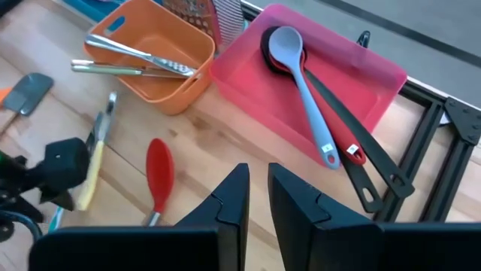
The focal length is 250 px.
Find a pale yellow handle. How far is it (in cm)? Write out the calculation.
Pixel: (83, 204)
Opposite edges: (81, 210), (103, 142)
Span in the image = sqrt((103 - 81)^2 + (210 - 142)^2) = 71 px
Real span: about 11.3 cm
Distance from the camera = focal length * real span / span in the image = 250 * 11.3 / 71 = 39.8 cm
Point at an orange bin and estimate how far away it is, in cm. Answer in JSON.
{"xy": [152, 31], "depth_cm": 48.4}
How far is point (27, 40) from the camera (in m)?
0.52
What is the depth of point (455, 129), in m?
0.38
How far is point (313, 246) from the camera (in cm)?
6.2
